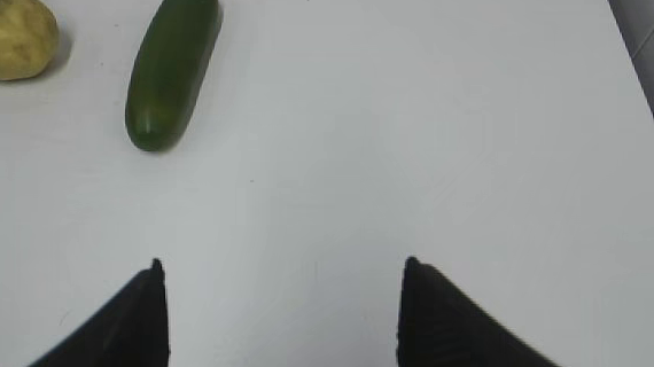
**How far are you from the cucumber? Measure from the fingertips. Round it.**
32 cm

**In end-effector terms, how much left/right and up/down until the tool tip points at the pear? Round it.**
19 cm to the left; 1 cm up

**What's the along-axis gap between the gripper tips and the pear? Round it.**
31 cm

